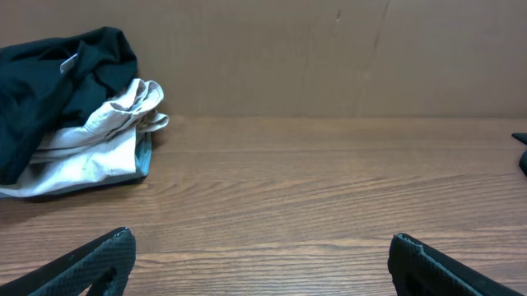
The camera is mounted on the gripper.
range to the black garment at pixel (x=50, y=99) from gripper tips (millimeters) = 311
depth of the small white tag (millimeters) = 327
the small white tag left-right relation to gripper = left
